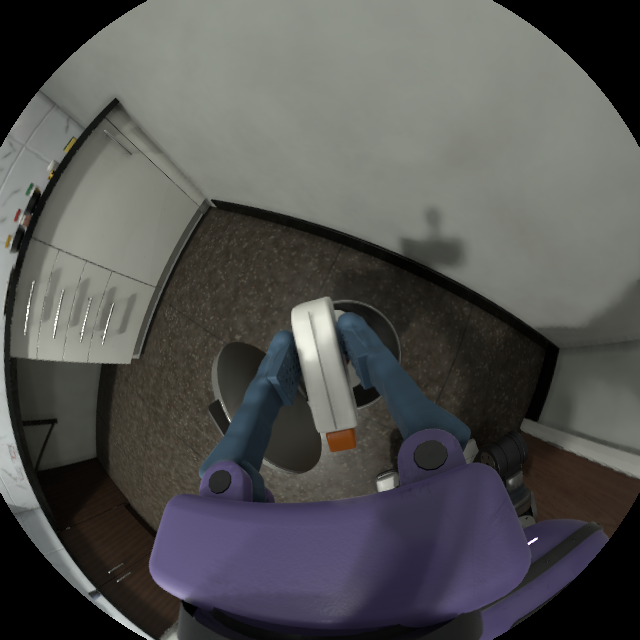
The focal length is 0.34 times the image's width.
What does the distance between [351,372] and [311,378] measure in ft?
0.391

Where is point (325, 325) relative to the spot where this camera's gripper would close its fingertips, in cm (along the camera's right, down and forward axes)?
(0.3, -1.1, -1.6)

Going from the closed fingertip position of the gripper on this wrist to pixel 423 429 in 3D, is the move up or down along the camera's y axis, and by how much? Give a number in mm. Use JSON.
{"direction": "down", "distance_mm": 19}

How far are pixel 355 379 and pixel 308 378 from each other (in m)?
0.145

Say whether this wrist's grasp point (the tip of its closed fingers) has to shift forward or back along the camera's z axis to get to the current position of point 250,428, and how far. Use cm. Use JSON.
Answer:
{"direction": "back", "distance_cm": 5.8}

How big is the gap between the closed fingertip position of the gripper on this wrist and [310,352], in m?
0.018

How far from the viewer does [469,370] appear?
711 millimetres

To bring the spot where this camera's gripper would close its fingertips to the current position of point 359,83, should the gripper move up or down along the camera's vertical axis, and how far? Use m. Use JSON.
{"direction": "up", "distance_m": 0.400}

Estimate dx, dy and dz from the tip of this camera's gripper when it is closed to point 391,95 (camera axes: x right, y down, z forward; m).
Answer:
(0.115, -0.376, 0.070)

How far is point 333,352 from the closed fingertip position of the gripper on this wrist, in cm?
2.1

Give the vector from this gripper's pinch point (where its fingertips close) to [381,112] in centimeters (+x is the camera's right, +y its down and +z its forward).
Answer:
(10.7, -37.6, 11.4)

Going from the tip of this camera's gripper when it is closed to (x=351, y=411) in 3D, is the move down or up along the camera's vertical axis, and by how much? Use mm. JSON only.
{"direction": "down", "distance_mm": 35}

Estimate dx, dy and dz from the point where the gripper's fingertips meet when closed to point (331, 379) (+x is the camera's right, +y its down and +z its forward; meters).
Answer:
(0.006, 0.018, -0.021)

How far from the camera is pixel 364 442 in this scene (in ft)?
2.418

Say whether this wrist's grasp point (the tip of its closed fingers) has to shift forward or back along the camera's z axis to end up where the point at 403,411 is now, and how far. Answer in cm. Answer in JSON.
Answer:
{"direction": "back", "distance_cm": 7.1}

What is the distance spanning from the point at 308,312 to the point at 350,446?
0.080 metres

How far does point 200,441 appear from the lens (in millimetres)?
838

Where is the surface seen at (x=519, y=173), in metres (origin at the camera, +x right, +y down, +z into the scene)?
(0.344, -0.253, 0.202)

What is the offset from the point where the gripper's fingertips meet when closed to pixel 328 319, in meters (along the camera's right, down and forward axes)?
(0.004, -0.014, -0.015)

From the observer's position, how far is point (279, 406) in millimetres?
103
